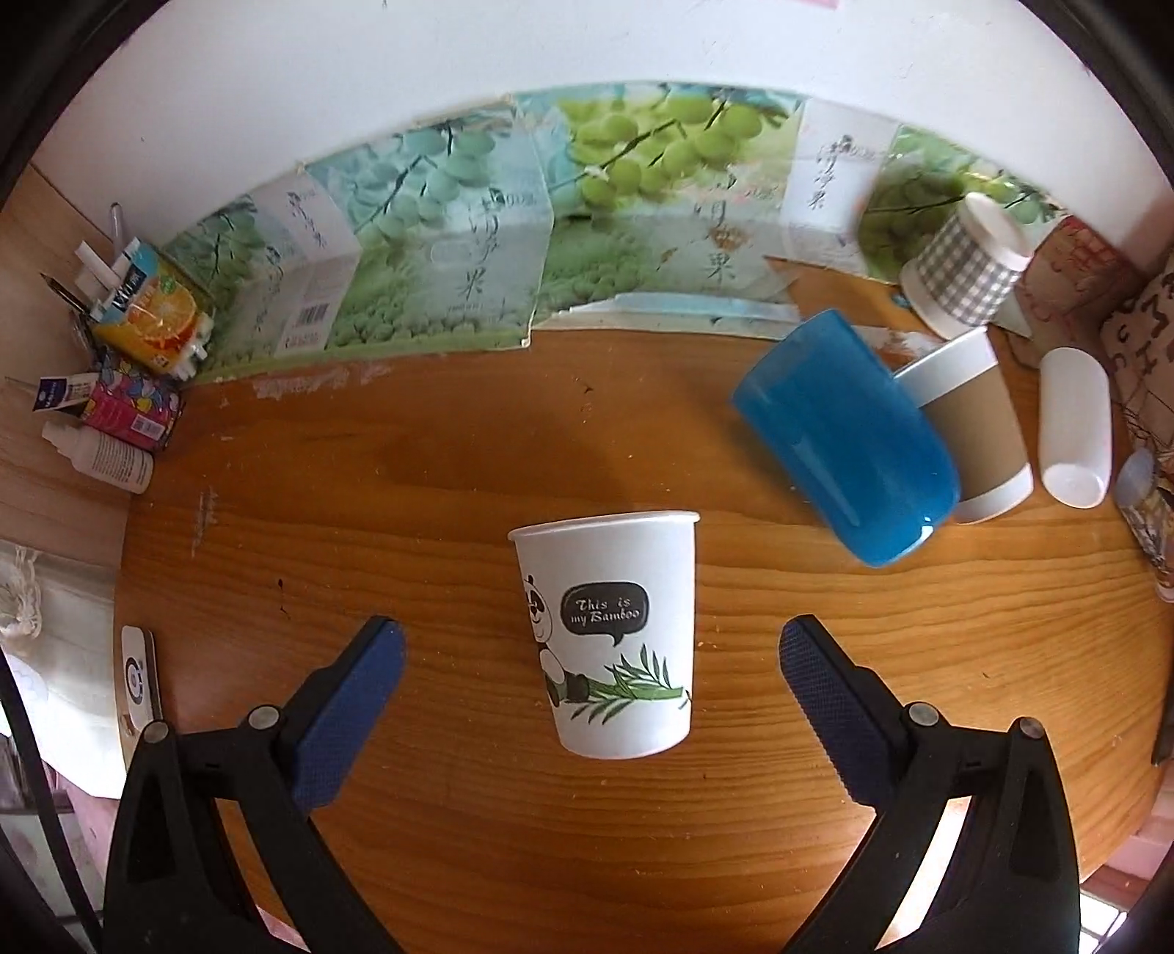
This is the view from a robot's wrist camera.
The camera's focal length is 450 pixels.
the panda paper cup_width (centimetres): 5.5
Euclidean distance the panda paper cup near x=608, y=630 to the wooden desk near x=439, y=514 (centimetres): 12.2
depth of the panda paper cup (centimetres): 13.8
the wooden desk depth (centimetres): 22.2
